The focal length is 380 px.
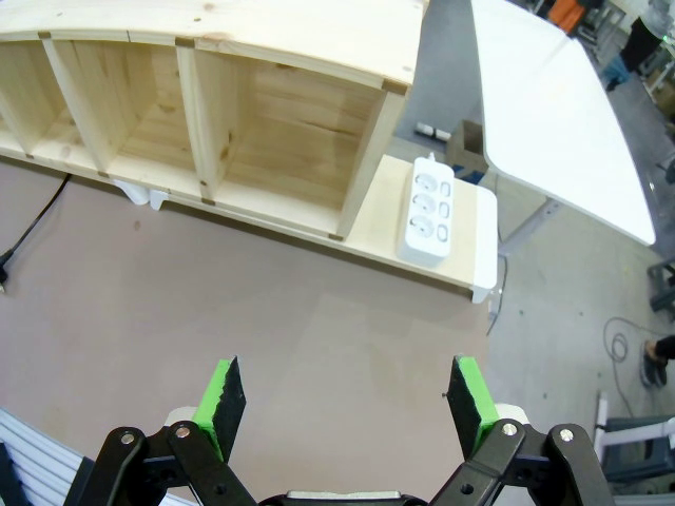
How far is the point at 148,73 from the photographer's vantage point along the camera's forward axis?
0.523 m

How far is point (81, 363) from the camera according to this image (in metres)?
0.447

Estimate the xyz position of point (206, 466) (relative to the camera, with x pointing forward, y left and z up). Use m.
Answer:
(0.079, 0.032, -0.049)

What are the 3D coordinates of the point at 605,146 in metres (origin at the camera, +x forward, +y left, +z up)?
(0.967, -0.849, 0.365)

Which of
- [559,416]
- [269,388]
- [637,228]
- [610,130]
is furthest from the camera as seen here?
[559,416]

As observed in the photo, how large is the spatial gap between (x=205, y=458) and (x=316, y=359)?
448 millimetres

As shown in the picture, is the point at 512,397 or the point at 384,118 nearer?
the point at 384,118

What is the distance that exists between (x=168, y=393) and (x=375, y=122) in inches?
16.64

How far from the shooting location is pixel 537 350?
65.26 inches

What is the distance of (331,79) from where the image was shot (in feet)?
1.651

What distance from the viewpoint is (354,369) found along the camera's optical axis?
0.525m

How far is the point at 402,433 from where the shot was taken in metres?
0.496

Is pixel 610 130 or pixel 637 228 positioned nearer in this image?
pixel 637 228

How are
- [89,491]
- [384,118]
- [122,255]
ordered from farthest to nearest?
[122,255] → [384,118] → [89,491]

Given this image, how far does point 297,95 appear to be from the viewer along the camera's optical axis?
54.1cm

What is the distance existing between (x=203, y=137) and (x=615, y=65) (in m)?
4.506

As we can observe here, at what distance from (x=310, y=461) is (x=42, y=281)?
19.32 inches

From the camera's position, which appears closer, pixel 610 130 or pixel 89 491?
pixel 89 491

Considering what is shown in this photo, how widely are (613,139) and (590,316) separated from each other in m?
1.192

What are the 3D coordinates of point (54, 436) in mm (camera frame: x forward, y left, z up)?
(393, 401, -249)

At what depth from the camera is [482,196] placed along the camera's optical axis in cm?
64.9

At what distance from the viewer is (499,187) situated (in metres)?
2.071

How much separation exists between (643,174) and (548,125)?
9.219 feet
